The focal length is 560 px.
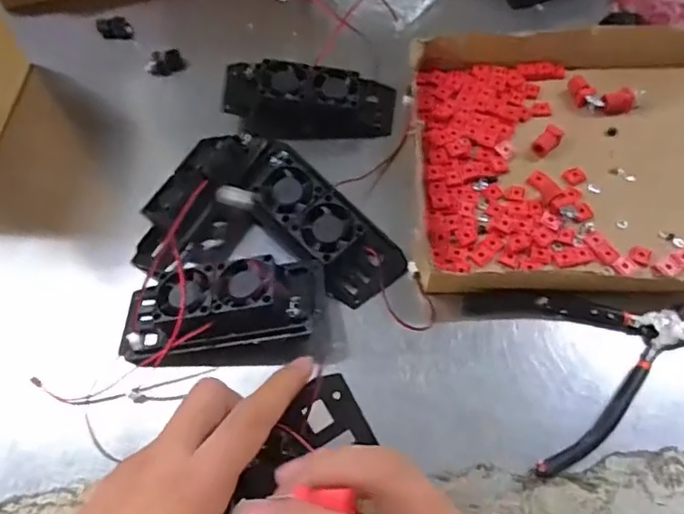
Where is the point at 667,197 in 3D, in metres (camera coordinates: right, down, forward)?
(0.240, -0.043, 0.415)

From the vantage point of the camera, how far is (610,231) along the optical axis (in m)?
0.40

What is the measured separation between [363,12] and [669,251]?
0.34 m

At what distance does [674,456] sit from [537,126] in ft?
0.86

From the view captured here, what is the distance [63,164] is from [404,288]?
1.206ft

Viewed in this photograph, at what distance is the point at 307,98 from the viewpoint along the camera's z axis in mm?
448

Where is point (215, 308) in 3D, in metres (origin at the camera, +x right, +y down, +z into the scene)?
(-0.080, 0.033, 0.349)

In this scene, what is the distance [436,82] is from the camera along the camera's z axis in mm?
482

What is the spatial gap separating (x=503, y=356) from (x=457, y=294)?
53 millimetres

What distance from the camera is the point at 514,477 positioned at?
321 millimetres

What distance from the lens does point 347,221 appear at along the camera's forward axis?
1.276ft

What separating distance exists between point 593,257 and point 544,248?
3.5 centimetres

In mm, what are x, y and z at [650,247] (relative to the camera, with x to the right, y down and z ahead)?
(216, -6, 392)

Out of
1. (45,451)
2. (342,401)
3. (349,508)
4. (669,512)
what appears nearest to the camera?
(349,508)

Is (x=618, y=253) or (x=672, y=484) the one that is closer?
(x=672, y=484)

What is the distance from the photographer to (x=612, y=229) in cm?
40.1

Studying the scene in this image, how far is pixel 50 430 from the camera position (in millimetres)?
348

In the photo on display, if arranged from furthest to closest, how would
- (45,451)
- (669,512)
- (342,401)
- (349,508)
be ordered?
(45,451) → (669,512) → (342,401) → (349,508)

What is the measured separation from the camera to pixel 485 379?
351 mm

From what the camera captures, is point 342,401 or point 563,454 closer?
point 342,401

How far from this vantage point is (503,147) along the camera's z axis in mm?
445

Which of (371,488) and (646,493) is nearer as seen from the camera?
(371,488)

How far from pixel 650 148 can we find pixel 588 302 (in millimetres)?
159
